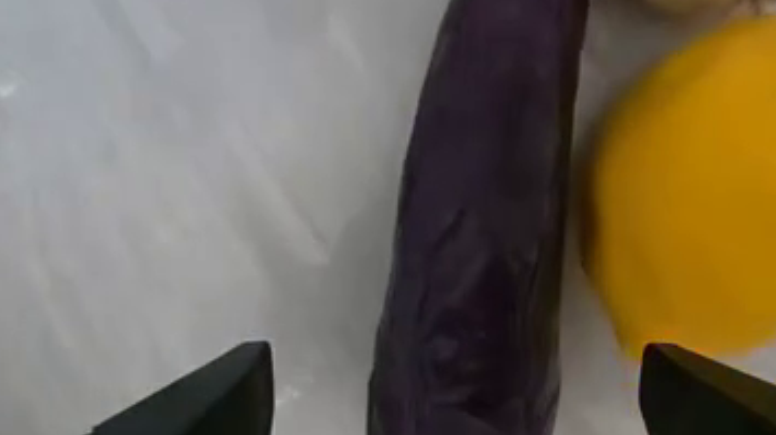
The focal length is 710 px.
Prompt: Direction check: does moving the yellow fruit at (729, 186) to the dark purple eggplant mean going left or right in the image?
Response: Left.

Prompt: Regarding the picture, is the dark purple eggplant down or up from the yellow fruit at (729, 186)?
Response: Down.

